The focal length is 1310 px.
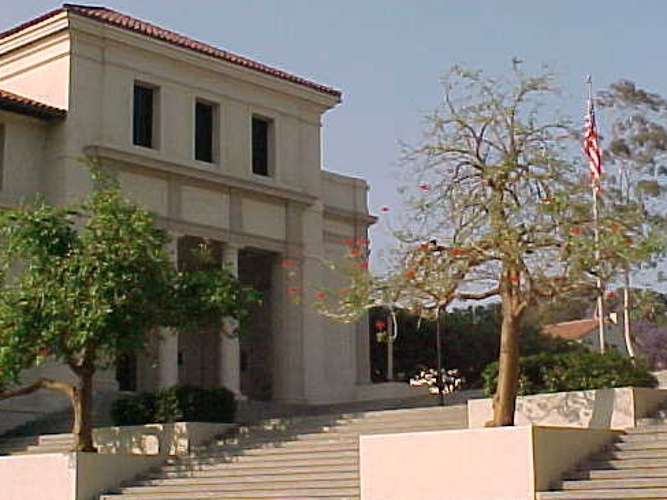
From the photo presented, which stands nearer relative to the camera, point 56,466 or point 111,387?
point 56,466

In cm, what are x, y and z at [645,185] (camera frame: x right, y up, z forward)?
(1229, 256, 5181)

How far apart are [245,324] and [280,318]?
1086 cm

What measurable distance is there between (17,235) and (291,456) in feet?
19.7

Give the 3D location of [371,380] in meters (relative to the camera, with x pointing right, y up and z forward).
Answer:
(1.16, -4.03, 40.48)

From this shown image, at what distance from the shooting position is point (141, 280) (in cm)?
2194

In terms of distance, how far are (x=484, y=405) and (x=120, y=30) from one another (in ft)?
49.9

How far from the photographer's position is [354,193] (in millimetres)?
38173

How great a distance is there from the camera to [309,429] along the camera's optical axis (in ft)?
78.9

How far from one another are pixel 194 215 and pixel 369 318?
9.92 m

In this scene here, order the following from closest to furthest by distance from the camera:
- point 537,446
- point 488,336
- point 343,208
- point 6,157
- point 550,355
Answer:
point 537,446 < point 550,355 < point 6,157 < point 343,208 < point 488,336

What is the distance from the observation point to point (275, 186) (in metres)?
34.5

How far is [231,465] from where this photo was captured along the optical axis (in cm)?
2231

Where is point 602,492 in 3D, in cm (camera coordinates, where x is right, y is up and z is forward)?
(329, -297, 1611)

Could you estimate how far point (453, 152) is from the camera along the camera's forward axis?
65.0 ft

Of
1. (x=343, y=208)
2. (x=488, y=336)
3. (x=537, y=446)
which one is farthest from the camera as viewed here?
(x=488, y=336)

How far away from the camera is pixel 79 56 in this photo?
31.0m

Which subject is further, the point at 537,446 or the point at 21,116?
the point at 21,116

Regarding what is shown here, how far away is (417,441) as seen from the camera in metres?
18.0

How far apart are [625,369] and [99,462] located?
29.0 feet

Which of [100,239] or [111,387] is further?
[111,387]

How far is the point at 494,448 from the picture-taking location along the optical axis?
669 inches

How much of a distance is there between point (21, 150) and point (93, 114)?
1933 millimetres
